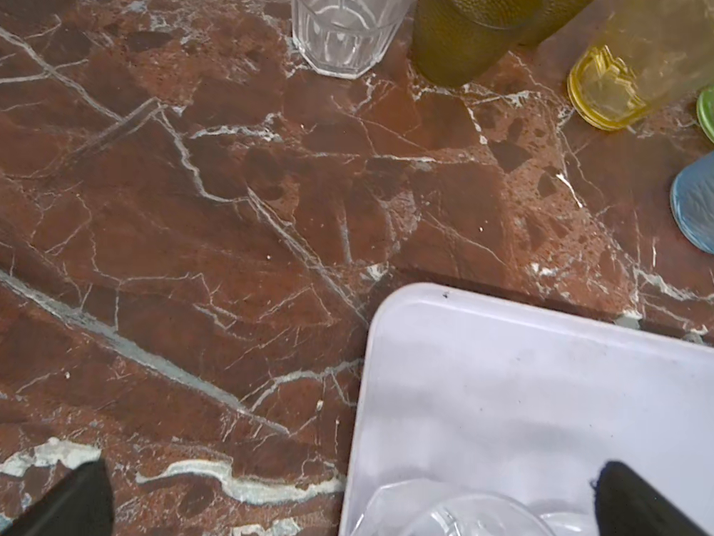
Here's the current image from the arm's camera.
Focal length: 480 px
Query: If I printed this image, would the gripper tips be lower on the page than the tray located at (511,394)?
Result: yes
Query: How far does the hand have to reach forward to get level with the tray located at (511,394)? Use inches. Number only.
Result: 5.9
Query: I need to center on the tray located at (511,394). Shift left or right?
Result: right
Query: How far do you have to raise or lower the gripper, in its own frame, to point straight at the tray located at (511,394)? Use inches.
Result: down by 5.1
